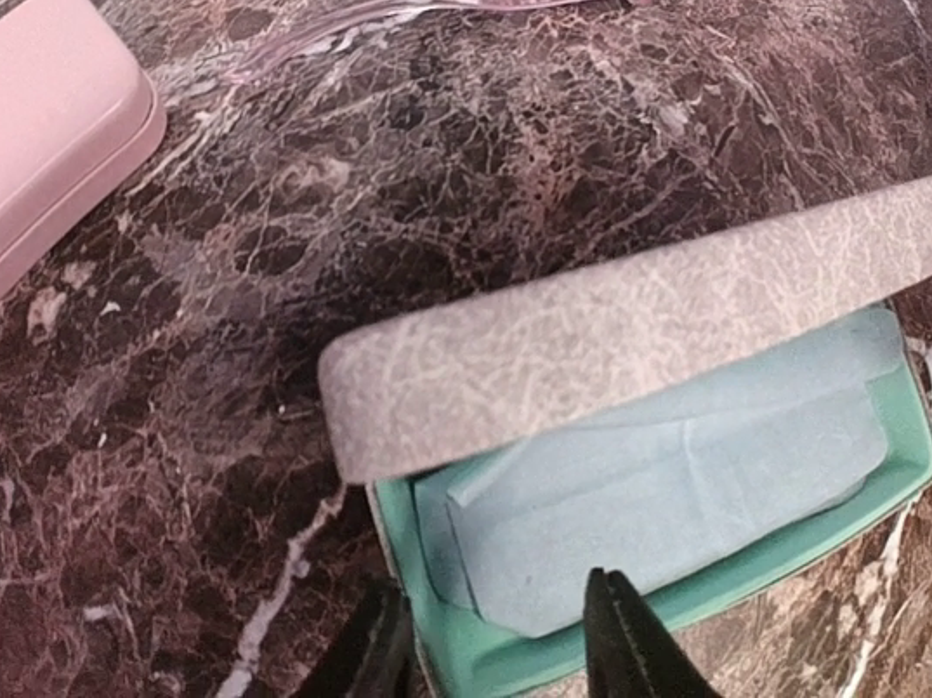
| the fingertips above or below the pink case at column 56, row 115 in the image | below |
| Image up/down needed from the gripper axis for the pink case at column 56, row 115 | up |
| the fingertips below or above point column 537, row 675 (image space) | above |
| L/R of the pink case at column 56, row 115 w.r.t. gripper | left |
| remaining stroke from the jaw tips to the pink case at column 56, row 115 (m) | 0.067 |
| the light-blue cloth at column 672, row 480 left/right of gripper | right |
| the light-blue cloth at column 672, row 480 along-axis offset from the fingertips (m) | 0.048 |
